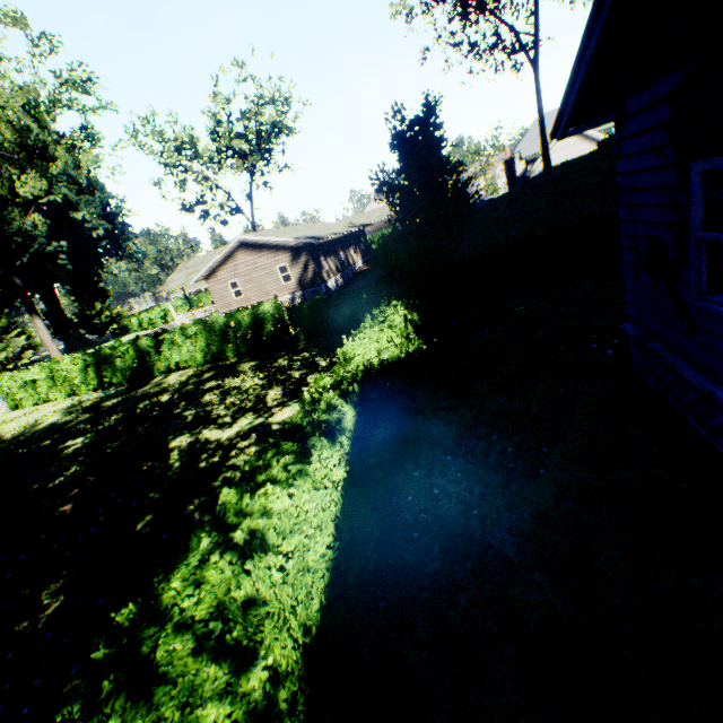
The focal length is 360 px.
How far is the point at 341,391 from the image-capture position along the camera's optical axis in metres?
5.75

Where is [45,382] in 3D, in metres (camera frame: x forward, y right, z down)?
(22.97, -20.06, 1.33)

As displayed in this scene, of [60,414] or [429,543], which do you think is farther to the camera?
[60,414]

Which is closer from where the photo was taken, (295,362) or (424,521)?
(424,521)

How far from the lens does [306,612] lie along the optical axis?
10.5 feet

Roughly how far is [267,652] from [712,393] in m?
5.32

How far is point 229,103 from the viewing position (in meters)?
38.1

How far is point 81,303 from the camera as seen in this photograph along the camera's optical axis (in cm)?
6022

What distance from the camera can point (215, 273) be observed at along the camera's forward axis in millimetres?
31484

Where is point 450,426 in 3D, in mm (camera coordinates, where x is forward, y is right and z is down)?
(7082, 1737, 1273)

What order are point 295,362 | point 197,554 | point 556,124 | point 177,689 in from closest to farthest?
point 177,689 < point 197,554 < point 556,124 < point 295,362

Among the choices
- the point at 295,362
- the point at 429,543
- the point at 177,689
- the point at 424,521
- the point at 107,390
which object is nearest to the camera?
the point at 177,689

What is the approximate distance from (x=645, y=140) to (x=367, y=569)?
6.43m

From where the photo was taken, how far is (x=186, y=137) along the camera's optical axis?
3706cm

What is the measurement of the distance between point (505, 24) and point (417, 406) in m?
35.9

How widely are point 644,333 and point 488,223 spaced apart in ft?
76.8

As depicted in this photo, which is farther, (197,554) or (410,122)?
(410,122)

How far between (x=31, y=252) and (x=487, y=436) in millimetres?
58981

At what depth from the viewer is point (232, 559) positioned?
11.0ft

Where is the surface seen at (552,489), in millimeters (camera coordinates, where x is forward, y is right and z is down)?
(4926, 2609, 1747)

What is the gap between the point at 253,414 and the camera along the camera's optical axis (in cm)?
1088

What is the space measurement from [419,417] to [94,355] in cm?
2133

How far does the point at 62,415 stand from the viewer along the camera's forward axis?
19094 mm
